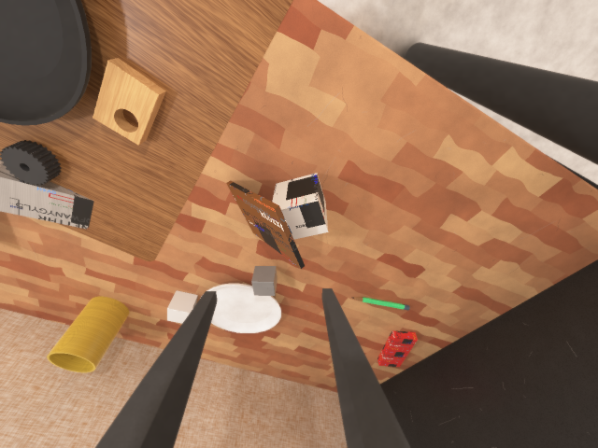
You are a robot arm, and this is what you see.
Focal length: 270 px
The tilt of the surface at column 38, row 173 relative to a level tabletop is 0 deg.
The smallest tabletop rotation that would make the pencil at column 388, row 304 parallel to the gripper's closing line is 12 deg.
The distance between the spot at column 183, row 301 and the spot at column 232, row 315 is 0.096 m.
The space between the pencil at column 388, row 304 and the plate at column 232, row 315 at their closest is 0.126 m.
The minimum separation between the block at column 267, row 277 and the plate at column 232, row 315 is 0.006 m.
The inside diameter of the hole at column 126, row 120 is 0.024 m.
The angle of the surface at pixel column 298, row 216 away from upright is 90 deg.
